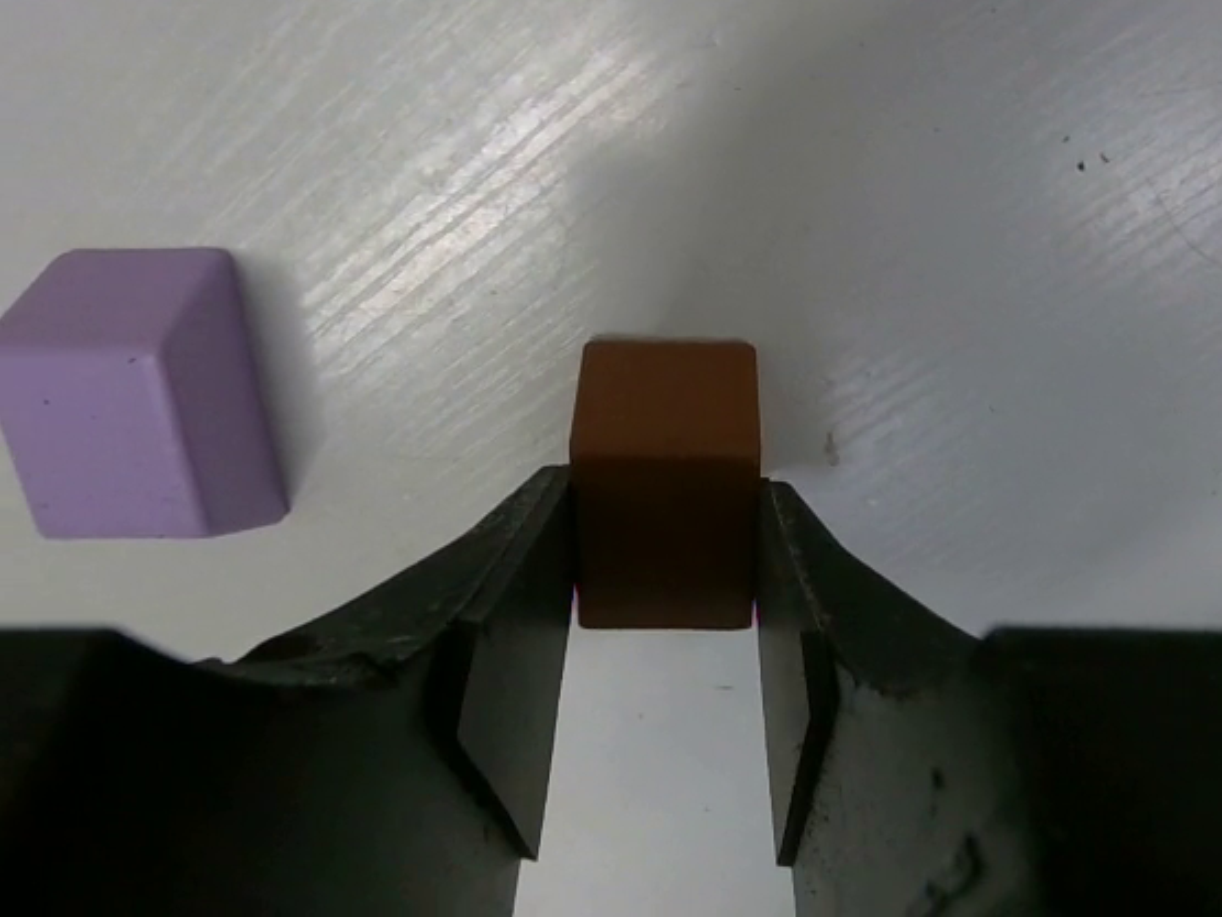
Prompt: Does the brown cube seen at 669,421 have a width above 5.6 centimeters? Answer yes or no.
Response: No

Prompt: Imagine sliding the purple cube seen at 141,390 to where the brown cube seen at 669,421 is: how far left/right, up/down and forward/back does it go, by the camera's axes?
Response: 8.1 centimeters right, 0.5 centimeters down, 0.5 centimeters forward

